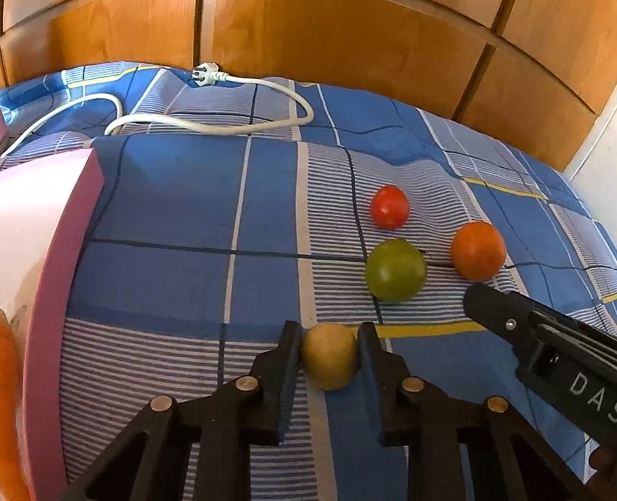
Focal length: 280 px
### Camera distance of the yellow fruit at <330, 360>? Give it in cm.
It's roughly 10.5 cm from the lens.

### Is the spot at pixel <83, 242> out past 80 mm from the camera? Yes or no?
yes

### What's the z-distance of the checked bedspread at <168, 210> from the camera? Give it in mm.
Depth: 160 mm.

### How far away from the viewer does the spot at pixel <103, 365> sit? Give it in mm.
Its depth is about 97 mm.

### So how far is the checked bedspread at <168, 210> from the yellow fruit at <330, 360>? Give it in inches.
roughly 5.1 in

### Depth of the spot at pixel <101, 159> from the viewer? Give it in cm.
Roughly 15.9 cm from the viewpoint.

